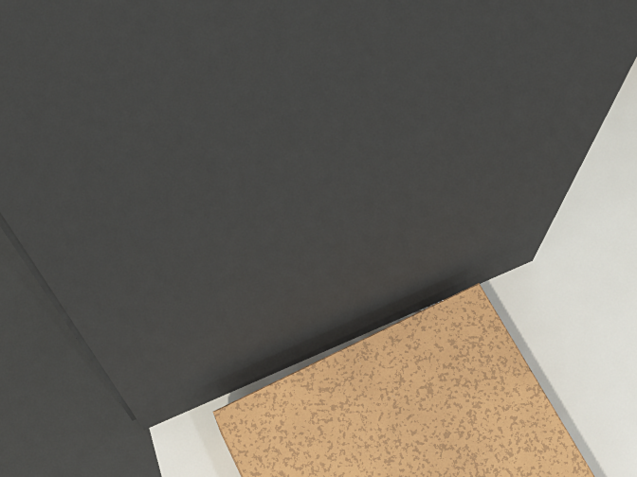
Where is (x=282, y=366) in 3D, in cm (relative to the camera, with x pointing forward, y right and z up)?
(50.9, -1.7, -6.3)

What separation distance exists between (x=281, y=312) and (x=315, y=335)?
53 millimetres

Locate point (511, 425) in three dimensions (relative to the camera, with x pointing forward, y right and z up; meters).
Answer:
(0.460, 0.086, -0.084)

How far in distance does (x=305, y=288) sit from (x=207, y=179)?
127mm

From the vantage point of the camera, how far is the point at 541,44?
0.323 m

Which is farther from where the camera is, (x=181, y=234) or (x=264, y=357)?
(x=264, y=357)

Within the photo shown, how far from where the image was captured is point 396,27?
0.908 ft

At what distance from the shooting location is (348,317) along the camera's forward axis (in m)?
0.485

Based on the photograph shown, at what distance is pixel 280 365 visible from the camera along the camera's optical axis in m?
0.506

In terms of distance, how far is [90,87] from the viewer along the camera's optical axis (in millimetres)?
242

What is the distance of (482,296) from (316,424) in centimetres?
9.9

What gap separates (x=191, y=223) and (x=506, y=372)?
201 millimetres

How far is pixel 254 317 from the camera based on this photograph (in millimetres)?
429

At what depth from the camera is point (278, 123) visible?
295 millimetres

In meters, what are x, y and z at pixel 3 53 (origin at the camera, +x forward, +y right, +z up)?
(0.219, -0.066, 0.039)

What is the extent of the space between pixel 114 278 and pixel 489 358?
0.201m

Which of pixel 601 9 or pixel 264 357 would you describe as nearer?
pixel 601 9

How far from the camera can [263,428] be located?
1.506ft

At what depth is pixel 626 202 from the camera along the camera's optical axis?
1.811ft

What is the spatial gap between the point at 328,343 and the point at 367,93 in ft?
0.743
